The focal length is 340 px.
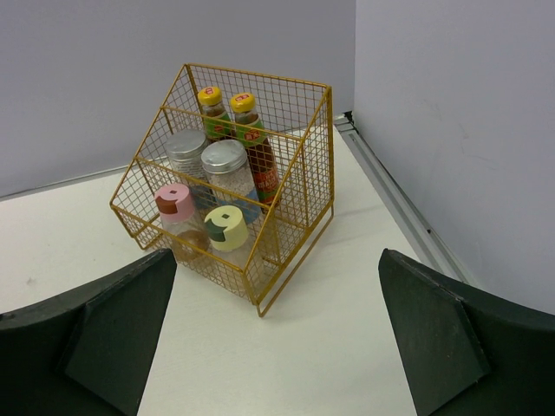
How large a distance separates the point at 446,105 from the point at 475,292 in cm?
45.2

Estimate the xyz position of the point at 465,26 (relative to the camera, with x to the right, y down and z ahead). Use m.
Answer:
(0.225, -0.213, 0.399)

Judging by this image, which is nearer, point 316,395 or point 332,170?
point 316,395

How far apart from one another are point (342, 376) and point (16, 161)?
2.590 ft

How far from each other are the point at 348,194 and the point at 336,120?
10.76 inches

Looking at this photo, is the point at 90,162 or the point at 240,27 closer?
the point at 240,27

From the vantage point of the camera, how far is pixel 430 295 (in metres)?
0.095

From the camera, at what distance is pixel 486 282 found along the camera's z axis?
1.543 feet

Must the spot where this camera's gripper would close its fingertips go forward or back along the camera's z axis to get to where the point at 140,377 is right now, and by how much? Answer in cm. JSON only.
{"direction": "back", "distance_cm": 3.4}

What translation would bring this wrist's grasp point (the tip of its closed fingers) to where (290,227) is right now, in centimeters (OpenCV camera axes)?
(2.6, 1.3, 41.6)

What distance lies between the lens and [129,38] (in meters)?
0.622

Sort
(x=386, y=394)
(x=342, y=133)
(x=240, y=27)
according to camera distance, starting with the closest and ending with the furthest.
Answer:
(x=386, y=394)
(x=240, y=27)
(x=342, y=133)

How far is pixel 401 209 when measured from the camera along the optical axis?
587mm

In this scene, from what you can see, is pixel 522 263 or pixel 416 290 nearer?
pixel 416 290

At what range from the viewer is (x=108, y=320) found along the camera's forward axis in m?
0.095

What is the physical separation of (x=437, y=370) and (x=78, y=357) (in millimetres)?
92

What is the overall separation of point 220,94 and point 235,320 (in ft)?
1.017

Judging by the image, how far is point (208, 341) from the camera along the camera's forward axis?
450 millimetres

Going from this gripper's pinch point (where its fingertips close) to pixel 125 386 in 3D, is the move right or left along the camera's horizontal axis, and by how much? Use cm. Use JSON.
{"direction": "left", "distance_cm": 4.6}

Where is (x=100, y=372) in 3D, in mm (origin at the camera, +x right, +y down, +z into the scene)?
(-46, 44, 90)

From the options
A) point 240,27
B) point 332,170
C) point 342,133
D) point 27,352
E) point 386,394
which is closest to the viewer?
point 27,352

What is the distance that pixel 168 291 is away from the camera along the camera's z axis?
0.144 m

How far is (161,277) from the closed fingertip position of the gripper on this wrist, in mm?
47

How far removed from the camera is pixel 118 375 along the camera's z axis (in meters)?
0.100

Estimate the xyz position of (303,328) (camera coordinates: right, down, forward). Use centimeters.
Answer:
(3.7, 15.8, 44.5)

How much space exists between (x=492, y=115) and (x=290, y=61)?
0.431 meters

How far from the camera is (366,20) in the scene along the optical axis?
0.636 m
